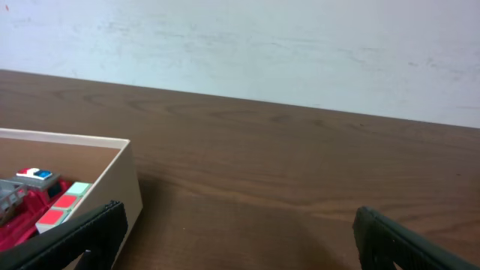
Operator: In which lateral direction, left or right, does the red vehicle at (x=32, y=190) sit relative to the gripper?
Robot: left
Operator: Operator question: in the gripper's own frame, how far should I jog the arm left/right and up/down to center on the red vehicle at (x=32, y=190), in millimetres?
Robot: 200 left, then 76 down
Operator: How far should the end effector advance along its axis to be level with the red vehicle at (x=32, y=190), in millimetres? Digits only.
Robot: 116
